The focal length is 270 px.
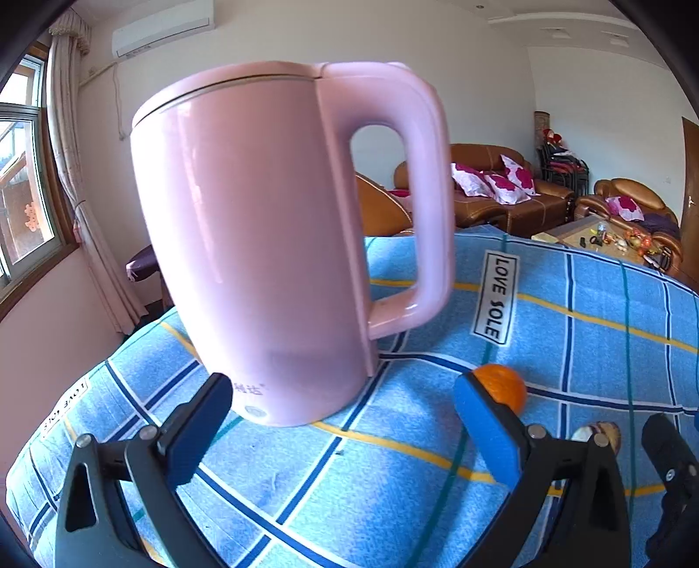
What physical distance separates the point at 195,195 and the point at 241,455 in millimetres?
163

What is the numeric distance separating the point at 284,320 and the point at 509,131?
12.791 ft

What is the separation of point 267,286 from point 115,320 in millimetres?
2081

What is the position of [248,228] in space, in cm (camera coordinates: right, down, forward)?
(-4.0, -3.0, 10.8)

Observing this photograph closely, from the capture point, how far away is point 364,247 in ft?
0.520

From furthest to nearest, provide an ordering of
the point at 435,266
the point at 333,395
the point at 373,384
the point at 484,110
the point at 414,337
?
1. the point at 484,110
2. the point at 414,337
3. the point at 373,384
4. the point at 333,395
5. the point at 435,266

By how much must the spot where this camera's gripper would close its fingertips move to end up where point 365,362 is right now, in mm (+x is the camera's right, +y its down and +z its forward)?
(17, 12, 61)

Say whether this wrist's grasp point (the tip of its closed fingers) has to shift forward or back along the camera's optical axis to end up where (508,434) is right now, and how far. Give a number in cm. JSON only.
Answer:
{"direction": "back", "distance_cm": 6.5}

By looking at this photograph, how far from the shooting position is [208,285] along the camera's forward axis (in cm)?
11.7

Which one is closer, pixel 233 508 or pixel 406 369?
pixel 233 508

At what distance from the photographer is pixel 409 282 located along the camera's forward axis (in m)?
0.258

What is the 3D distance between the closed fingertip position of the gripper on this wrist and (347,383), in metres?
0.057

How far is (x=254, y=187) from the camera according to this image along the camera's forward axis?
10.0 cm

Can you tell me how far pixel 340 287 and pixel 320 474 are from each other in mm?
115

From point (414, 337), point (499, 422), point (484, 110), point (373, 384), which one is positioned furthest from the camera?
point (484, 110)

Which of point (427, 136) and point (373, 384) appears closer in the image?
point (427, 136)

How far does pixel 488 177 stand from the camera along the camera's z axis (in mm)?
1935

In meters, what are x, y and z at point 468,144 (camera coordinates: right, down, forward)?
(1.285, -1.571, 2.167)

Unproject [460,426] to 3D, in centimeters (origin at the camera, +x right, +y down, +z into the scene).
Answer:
(7.7, 8.3, 14.8)

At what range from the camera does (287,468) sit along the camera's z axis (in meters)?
0.145

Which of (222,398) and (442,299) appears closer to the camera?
(222,398)

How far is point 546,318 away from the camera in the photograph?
182mm

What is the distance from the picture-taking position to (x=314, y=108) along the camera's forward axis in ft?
0.326

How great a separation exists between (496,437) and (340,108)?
14.9 centimetres

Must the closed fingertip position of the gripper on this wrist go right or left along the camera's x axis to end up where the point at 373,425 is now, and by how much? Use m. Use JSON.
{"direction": "right", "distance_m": 0.021}

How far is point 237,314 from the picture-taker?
12.6cm
